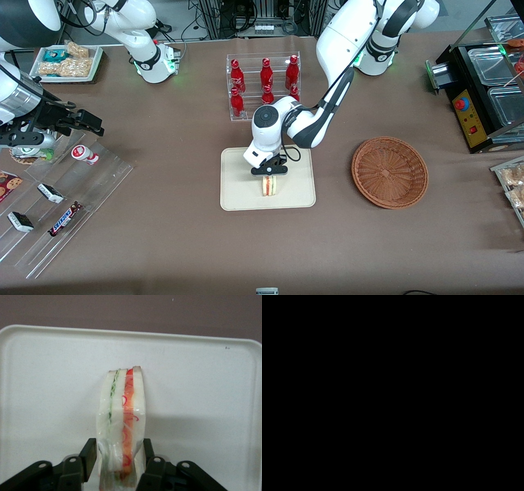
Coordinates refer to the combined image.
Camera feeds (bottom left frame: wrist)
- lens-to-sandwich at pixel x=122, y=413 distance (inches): 6
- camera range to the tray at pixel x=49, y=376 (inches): 9
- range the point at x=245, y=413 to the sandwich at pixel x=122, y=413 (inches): 7
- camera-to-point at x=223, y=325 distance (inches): 9
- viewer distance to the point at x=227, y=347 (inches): 9
